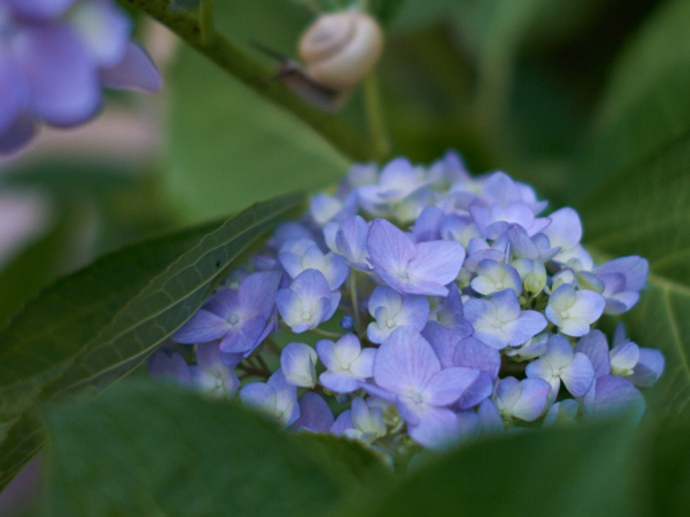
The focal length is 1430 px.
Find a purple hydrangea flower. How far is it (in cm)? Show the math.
Location: (421, 386)
Edges: (391, 335), (450, 438)
Size in pixels = √((450 - 391)² + (438 - 335)²) = 119 px
Physical size ≈ 2.6 cm
Distance from the camera = focal length × physical size / size in pixels = 1430 × 2.6 / 119 = 31.2 cm
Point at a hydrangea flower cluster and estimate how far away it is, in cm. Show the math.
Location: (420, 314)
Edges: (174, 334), (633, 306)
Size in pixels = √((633 - 174)² + (334 - 306)²) = 460 px
Physical size ≈ 10.8 cm
Distance from the camera = focal length × physical size / size in pixels = 1430 × 10.8 / 460 = 33.6 cm
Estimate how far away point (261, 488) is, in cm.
28.7
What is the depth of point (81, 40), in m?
0.284
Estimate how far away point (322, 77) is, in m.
0.423
